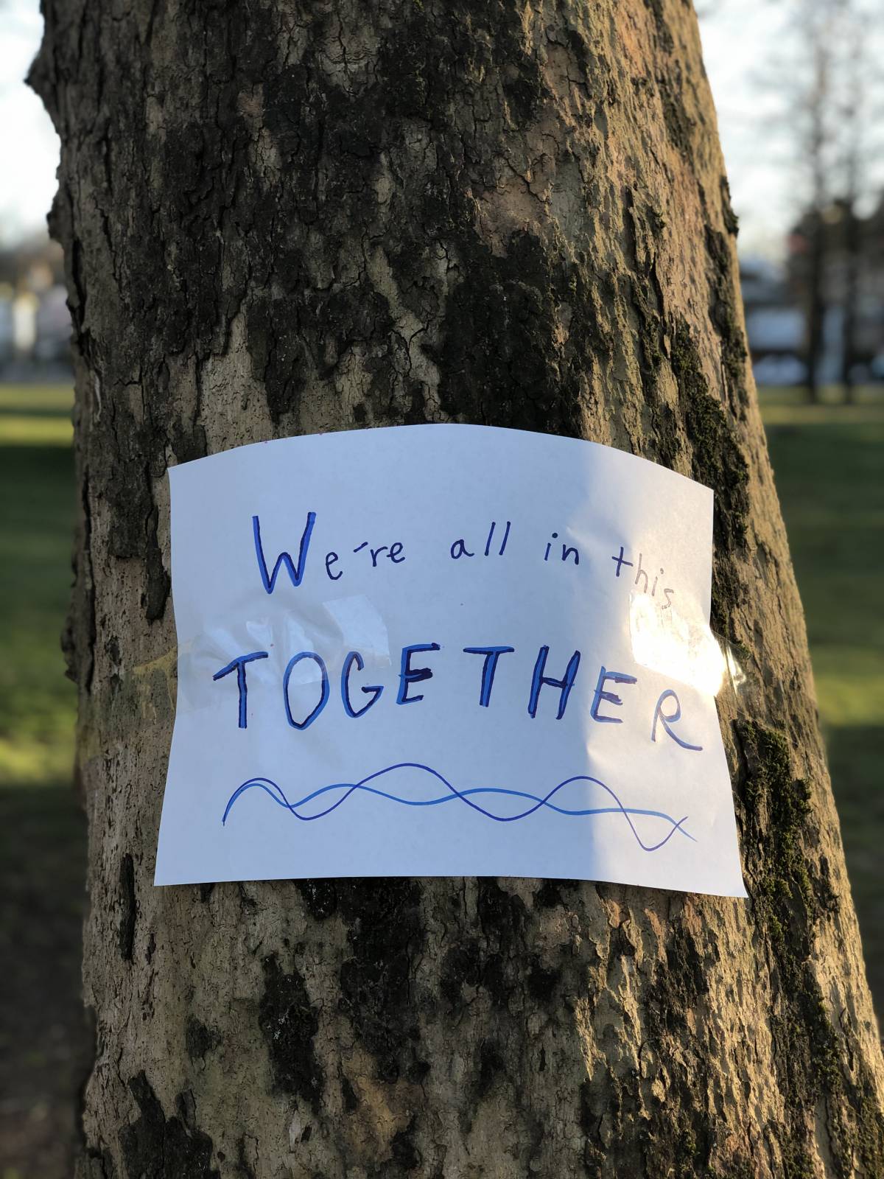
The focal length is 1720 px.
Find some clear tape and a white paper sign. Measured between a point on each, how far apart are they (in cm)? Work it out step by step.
Clear tape: pixel (683, 648), depth: about 85.4 cm
White paper sign: pixel (443, 666), depth: about 81.2 cm
Gap in the image plane: about 11.9 cm
Depth gap = 85.4 - 81.2 = 4.2 cm
Distance = sqrt(gap in the image plane^2 + depth gap^2) = sqrt(11.9^2 + 4.2^2) = 12.6 cm
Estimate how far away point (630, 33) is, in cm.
88.9
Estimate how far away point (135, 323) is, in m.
0.873
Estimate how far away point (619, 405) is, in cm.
84.7
